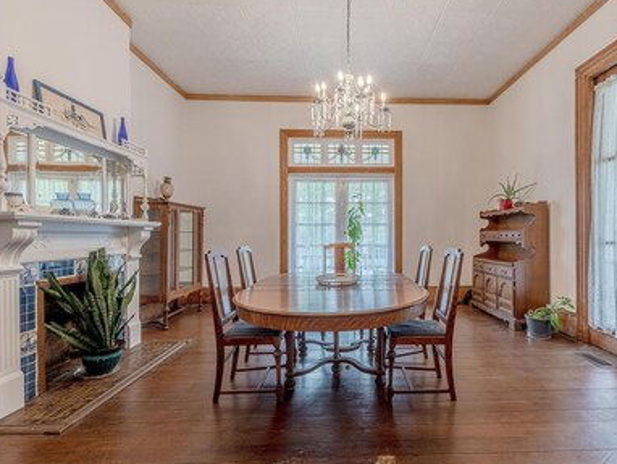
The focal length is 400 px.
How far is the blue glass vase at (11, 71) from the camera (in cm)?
236.3
